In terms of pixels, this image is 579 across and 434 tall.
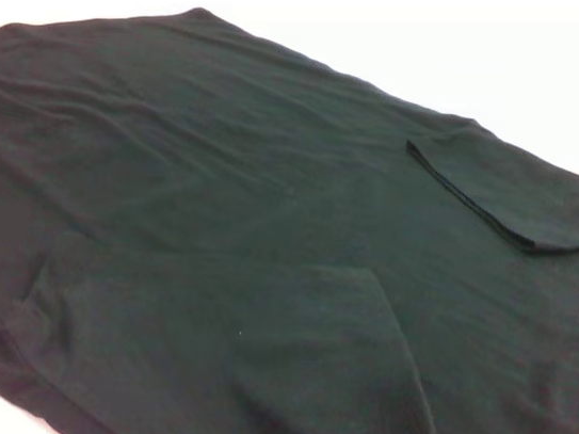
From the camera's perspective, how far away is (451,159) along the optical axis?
0.54 metres

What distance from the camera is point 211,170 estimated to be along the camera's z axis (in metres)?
0.46

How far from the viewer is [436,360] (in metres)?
0.32

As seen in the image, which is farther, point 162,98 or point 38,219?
point 162,98

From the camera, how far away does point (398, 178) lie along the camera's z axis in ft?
1.62

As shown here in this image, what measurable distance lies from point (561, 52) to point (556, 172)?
466mm

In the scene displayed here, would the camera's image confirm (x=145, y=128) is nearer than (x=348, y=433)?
No

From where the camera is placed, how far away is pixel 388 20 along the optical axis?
0.95 metres

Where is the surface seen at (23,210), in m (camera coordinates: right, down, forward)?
(-0.155, -0.004, 0.384)

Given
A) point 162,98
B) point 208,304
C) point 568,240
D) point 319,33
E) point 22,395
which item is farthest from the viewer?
point 319,33

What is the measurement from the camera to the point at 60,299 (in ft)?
1.05

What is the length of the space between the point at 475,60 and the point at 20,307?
26.67 inches

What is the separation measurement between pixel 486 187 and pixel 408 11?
614mm

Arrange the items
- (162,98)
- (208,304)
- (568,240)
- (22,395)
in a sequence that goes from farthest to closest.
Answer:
(162,98) → (568,240) → (208,304) → (22,395)

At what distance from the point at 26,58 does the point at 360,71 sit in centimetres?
34.1

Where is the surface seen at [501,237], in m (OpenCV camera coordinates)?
(0.142, 0.014, 0.436)

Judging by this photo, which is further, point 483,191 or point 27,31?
point 27,31

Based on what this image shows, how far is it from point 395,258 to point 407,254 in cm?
1.2

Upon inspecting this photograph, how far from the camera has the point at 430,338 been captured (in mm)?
332

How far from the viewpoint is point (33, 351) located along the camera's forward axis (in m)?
0.29

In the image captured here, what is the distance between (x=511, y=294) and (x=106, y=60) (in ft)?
1.45

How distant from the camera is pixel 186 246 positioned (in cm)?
37.5

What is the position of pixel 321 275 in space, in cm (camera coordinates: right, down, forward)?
(1.8, 3.3, 36.7)
